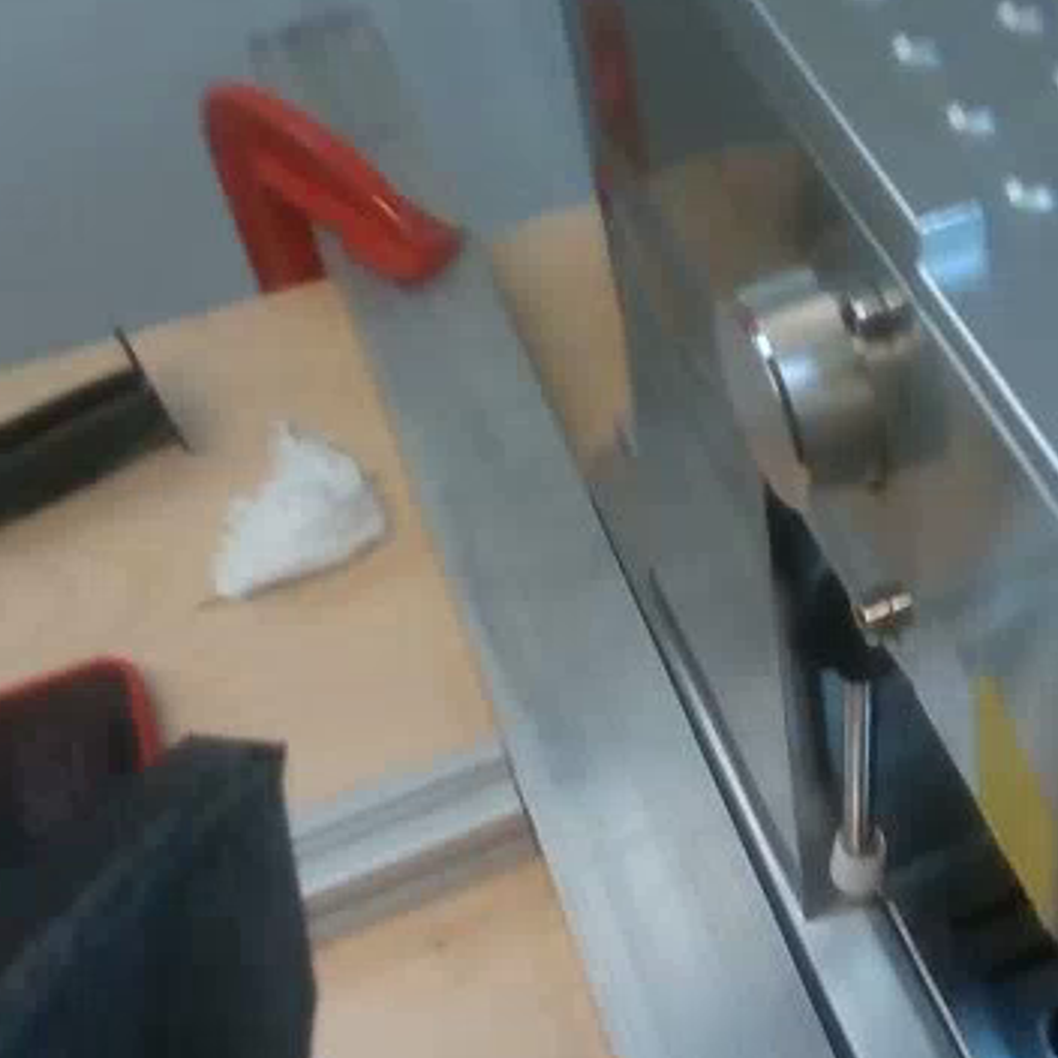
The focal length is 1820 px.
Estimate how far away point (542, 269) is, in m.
0.725
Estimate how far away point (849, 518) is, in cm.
32.2
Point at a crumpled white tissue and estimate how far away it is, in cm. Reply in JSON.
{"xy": [296, 509], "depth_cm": 61.6}
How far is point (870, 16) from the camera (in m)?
0.286
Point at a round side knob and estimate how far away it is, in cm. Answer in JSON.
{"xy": [816, 374], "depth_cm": 28.5}
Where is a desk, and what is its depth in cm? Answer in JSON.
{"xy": [229, 659], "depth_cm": 60.9}
